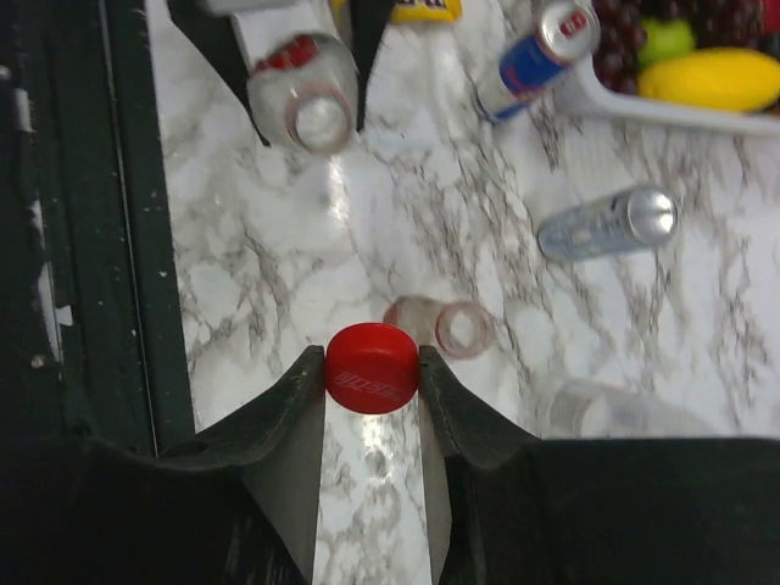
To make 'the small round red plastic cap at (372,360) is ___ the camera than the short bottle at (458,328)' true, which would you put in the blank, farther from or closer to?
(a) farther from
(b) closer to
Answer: b
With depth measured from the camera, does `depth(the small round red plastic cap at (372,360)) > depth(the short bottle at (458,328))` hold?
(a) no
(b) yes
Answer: a
